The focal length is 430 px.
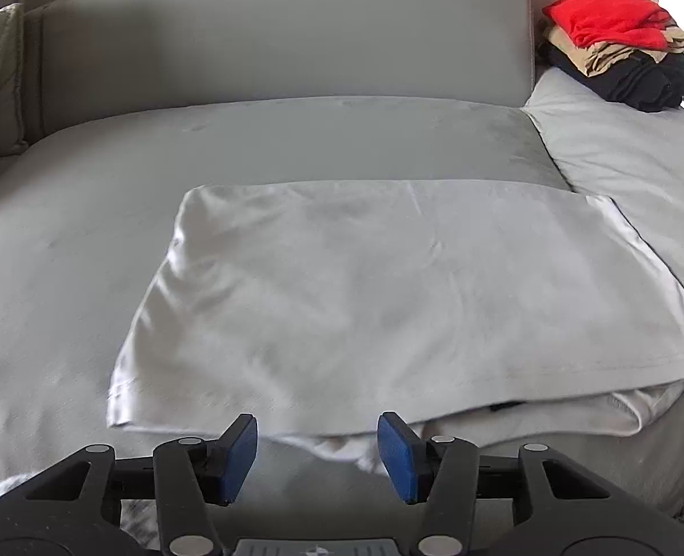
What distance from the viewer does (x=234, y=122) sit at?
0.50 meters

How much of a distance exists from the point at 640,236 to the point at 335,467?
384 millimetres

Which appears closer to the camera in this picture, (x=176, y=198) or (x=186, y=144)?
(x=176, y=198)

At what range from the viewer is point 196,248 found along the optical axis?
0.979ft

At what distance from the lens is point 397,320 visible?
0.803ft

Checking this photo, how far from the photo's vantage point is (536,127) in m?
0.55

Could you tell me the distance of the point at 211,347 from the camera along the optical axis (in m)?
0.22

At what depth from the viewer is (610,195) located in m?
0.42

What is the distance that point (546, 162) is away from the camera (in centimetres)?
45.9

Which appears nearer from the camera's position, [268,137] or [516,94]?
[268,137]

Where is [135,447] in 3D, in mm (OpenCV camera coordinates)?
(-100, 81, 179)

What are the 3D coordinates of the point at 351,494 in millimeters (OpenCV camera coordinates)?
(5, 96, 174)

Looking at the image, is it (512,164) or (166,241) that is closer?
(166,241)

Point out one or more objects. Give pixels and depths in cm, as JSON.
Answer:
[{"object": "sofa backrest", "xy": [281, 27], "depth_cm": 55.6}, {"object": "grey sofa seat", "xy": [29, 284], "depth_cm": 28.6}, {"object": "pale grey garment", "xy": [389, 307], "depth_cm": 25.3}]

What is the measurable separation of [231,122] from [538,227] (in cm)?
37.9

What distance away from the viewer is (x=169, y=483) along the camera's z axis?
73 millimetres

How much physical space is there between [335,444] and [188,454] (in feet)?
0.35

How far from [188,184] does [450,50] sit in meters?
0.44
